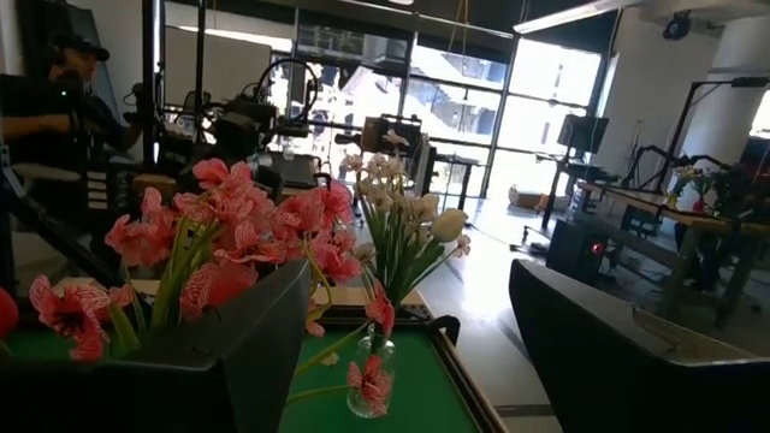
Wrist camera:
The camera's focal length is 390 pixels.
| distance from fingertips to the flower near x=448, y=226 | 35 centimeters |
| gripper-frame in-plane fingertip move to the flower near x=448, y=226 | 6 centimeters right; 12 centimeters down |
